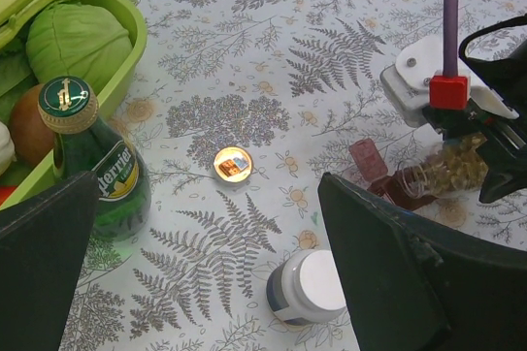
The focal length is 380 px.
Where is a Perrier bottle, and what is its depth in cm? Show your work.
Location: (87, 144)
Endpoints: (61, 179), (121, 136)
Size in the image = sqrt((121 - 61)^2 + (179 - 136)^2) = 74 px
Physical size: about 4.5 cm
Depth = focal length * physical size / size in the image = 380 * 4.5 / 74 = 23.1 cm
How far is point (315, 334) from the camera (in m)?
0.313
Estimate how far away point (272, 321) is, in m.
0.315
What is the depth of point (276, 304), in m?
0.296
